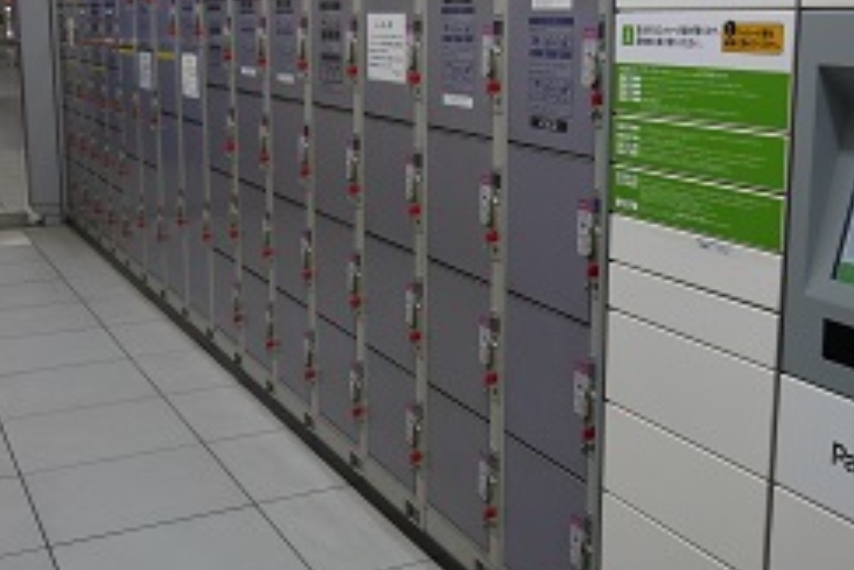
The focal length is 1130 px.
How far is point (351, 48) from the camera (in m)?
3.324
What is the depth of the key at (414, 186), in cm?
302.1
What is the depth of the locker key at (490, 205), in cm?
263.6
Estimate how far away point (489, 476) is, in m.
2.800
